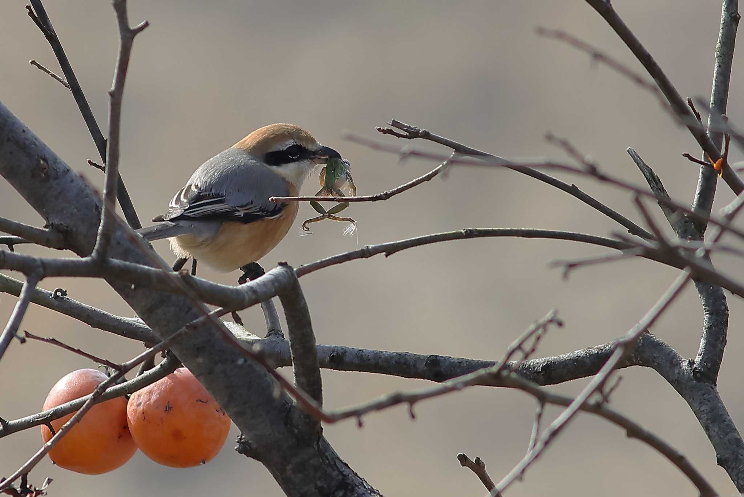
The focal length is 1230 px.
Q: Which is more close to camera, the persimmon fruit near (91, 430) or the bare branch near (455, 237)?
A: the bare branch
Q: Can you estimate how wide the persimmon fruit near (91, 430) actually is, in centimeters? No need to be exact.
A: 6 cm
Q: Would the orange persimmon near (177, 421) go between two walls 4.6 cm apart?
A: no
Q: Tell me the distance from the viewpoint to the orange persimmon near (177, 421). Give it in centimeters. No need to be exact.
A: 73 cm
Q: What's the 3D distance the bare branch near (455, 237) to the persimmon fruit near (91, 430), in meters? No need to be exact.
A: 0.26 m
